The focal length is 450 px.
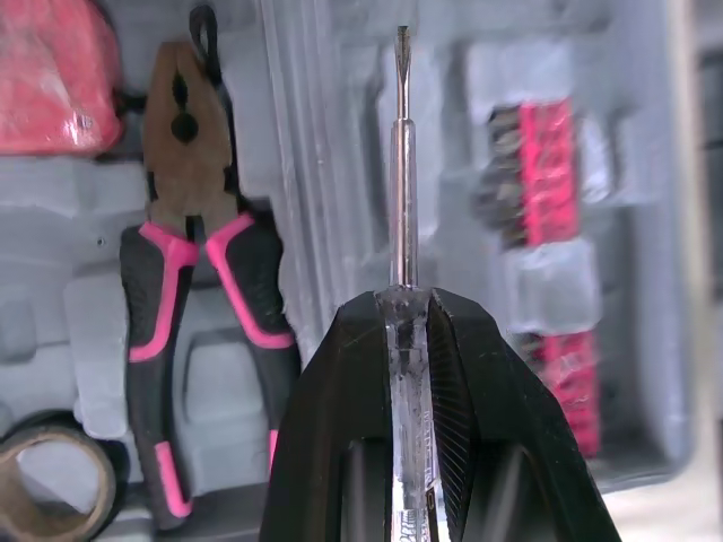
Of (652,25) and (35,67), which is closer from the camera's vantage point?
(35,67)

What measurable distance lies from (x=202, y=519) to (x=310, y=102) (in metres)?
0.141

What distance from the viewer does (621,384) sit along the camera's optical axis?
0.549 feet

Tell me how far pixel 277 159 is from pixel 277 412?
0.268 feet

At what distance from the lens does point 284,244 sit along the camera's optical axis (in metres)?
0.143

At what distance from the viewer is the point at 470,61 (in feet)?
0.480

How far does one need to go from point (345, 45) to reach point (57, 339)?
0.135 metres

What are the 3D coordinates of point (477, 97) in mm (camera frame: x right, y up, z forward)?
(38, 57, 147)

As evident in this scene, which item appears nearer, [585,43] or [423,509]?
[423,509]

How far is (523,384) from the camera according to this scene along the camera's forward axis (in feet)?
0.217

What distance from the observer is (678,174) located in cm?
16.0

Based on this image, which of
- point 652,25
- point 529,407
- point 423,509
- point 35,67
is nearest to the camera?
point 529,407

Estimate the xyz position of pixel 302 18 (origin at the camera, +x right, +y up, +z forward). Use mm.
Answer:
(-19, 78, 137)

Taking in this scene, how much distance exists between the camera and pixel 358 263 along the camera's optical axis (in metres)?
0.146

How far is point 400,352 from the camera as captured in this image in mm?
95

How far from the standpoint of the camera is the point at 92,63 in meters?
0.130

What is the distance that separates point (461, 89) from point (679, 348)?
0.118 m
